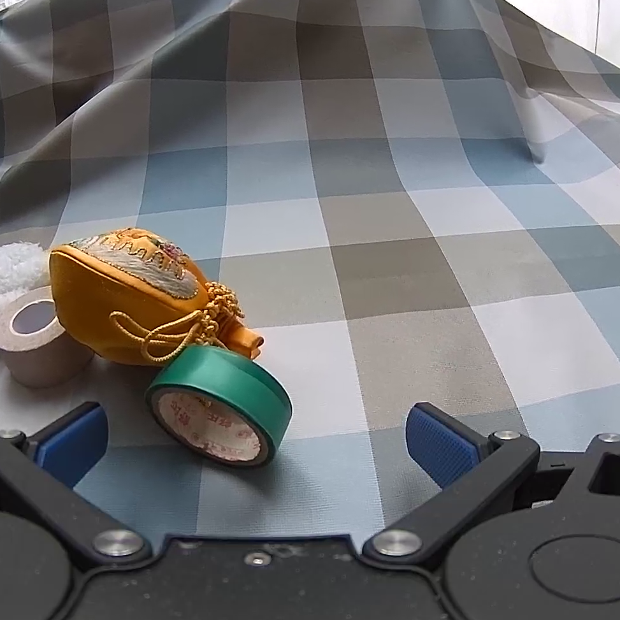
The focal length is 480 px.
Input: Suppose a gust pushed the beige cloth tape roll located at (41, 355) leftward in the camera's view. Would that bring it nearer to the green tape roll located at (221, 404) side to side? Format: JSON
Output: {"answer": "no"}
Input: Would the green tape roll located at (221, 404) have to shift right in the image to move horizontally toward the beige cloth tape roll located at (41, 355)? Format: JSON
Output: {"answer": "no"}
